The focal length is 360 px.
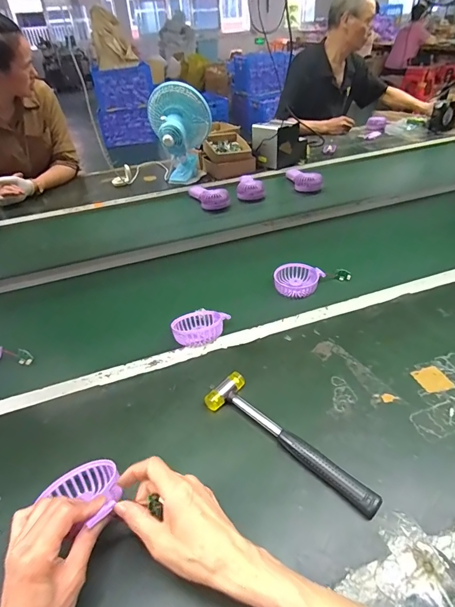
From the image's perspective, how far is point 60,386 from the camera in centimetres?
56.1

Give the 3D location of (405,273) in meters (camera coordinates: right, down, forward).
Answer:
(0.379, -0.065, 0.777)

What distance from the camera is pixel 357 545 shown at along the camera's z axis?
37.8 cm

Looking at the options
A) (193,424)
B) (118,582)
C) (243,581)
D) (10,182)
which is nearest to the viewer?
(243,581)

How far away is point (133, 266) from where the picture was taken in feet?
2.787

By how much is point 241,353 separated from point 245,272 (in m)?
0.241

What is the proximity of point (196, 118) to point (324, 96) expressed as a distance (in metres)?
0.795

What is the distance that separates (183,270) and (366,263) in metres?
0.404

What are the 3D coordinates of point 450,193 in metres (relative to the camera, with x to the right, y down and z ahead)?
(0.680, -0.336, 1.109)

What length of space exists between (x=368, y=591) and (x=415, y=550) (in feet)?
0.220

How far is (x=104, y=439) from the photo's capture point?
473 mm

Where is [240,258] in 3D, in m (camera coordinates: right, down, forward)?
(0.029, -0.103, 0.822)

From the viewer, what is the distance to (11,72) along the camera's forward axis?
3.619 ft

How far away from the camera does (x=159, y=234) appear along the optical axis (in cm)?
105.7

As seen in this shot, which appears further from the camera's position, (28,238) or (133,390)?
(28,238)

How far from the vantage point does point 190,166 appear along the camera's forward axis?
126.5cm

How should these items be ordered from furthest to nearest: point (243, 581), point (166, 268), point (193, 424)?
point (166, 268), point (193, 424), point (243, 581)

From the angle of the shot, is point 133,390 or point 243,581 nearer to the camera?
point 243,581

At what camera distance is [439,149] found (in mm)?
1489

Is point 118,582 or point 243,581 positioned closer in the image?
point 243,581

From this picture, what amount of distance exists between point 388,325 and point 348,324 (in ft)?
0.217

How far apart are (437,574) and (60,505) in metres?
0.364

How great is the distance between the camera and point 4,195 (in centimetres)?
117.9
